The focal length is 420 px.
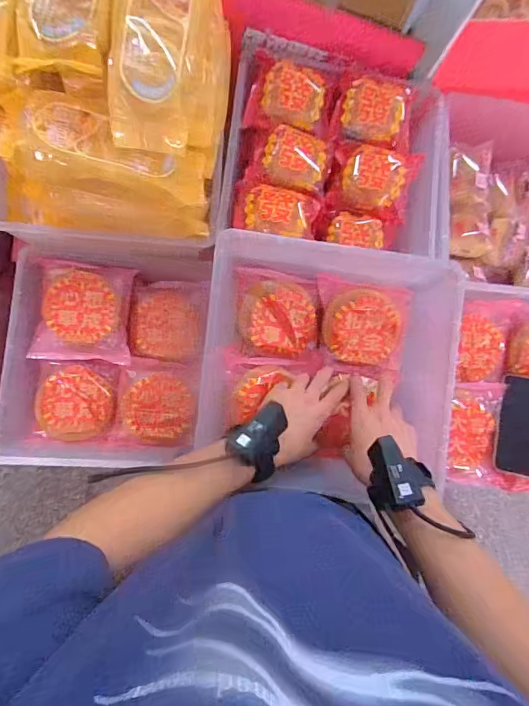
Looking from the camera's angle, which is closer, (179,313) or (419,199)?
(419,199)

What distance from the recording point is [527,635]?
35.6 cm

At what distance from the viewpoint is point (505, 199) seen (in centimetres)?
71.0

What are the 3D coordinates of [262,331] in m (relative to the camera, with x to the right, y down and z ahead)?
(-0.003, -0.029, 0.563)

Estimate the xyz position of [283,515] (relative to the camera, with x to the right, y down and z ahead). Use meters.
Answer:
(0.018, 0.156, 0.399)

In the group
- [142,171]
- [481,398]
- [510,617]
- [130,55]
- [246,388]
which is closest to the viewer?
[510,617]

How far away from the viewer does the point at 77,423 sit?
0.61 m

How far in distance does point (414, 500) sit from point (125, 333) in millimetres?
456

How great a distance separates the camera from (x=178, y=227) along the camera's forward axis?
1.775 feet

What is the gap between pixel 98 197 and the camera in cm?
48.7

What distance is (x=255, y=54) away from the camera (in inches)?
22.65

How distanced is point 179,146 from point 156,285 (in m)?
0.26

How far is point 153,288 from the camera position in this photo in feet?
2.16

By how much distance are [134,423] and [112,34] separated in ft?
1.52

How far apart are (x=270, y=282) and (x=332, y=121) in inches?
10.07

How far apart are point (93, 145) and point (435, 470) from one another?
538 mm

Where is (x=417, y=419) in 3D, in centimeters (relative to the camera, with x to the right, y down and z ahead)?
(19.3, 8.4, 52.3)

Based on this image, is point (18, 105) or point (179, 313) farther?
point (179, 313)

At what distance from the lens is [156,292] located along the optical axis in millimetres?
660

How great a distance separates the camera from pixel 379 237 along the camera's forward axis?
59.3 cm

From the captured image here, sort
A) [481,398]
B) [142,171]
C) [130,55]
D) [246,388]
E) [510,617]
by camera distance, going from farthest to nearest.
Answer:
[481,398], [246,388], [142,171], [130,55], [510,617]

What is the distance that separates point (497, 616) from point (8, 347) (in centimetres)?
65.3

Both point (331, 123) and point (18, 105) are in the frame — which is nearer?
point (18, 105)
